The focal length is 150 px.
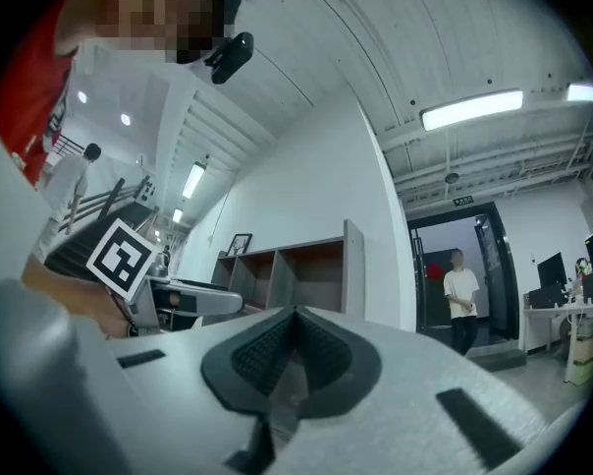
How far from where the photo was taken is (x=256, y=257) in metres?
0.65

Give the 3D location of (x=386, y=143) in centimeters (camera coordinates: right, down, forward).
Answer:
(100.2, -104.4, 133.5)

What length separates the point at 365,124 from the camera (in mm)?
634

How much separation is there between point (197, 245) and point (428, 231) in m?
4.58

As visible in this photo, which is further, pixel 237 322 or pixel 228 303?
pixel 228 303

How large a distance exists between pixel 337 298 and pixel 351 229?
0.22 m

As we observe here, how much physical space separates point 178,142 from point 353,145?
2.67 metres

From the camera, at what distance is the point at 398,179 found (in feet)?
5.98

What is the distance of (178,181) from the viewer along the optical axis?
2.63 meters

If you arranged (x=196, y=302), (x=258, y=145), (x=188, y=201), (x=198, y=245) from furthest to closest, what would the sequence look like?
(x=188, y=201), (x=198, y=245), (x=258, y=145), (x=196, y=302)

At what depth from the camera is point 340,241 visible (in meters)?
0.36

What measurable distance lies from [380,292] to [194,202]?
4.20m

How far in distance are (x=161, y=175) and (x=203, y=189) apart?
1.05 meters

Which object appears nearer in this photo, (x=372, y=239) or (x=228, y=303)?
(x=228, y=303)

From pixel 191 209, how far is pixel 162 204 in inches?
42.23

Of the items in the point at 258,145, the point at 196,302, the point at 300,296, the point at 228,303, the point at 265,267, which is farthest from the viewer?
the point at 258,145

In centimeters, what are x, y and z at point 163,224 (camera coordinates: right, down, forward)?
(-502.1, -46.5, 446.3)

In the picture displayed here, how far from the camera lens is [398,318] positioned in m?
0.29

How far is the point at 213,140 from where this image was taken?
1.76 metres

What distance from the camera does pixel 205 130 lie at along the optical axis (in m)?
1.61

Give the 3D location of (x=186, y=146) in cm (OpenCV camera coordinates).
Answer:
(-178.8, -147.7, 183.1)

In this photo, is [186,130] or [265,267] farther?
[186,130]

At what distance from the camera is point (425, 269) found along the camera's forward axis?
248.2 centimetres
